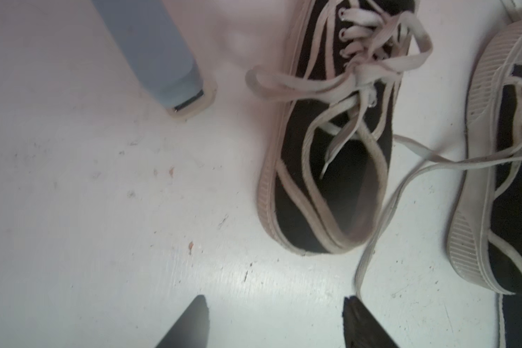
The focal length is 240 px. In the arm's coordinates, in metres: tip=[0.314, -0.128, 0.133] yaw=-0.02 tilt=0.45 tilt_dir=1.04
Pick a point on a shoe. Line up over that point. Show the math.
Shoe: pixel (362, 20)
Spot straight below the gripper: (241, 225)
Error right in the image ≈ 0.081 m
Error up in the image ≈ 0.148 m
Image right, in the arm's axes = (cos(yaw), sin(yaw)) = (cos(-0.02), sin(-0.02)) = (1.000, -0.020)
Image up, in the arm's axes = (-sin(yaw), cos(yaw)) = (0.020, 1.000)
Move = error right × image right + error up × image up = 0.081 × (1.000, -0.020) + 0.148 × (0.020, 1.000) = (0.084, 0.146) m
New position = tip + move = (0.314, -0.128) + (0.084, 0.146) = (0.398, 0.018) m
Distance to move = √(0.084² + 0.146²) = 0.168 m
Lined up to begin with (within 0.02 m)? 0.168 ≥ 0.02, so no
